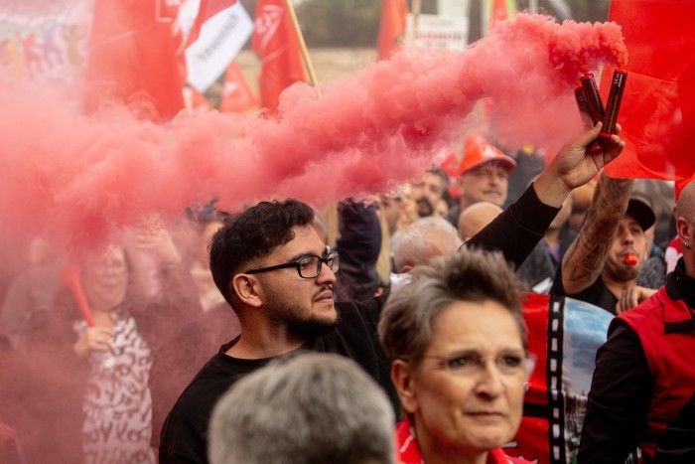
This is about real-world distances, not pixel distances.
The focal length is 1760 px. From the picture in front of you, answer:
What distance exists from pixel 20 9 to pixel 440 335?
576 centimetres

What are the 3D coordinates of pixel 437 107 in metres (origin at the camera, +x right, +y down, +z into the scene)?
(0.33, -0.45, 6.43)

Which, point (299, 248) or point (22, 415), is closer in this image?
point (299, 248)

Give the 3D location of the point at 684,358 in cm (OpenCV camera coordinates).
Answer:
(112, 42, 585)

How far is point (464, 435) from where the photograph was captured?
4.12m

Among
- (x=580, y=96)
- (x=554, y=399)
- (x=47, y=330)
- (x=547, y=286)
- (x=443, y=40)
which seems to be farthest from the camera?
(x=443, y=40)

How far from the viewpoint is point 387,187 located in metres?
7.50

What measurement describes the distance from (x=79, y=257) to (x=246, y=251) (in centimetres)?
221

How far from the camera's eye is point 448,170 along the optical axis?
1655 cm

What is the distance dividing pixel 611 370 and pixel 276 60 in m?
7.93

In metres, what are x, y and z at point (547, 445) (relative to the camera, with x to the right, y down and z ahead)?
(0.84, 0.89, 7.36)

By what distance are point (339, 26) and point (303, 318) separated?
50.4 meters

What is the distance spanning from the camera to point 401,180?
7359 millimetres

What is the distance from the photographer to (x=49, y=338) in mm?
9148

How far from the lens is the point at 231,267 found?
252 inches

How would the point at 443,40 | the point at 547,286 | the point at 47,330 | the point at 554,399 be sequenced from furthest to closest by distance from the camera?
1. the point at 443,40
2. the point at 547,286
3. the point at 47,330
4. the point at 554,399

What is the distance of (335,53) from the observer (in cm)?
5297

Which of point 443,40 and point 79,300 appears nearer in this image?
point 79,300

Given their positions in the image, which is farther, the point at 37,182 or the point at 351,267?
the point at 351,267

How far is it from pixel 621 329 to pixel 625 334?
0.17 ft

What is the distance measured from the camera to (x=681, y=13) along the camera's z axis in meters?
7.00

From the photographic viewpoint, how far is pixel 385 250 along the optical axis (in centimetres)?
1217

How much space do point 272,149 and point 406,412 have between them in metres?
3.05
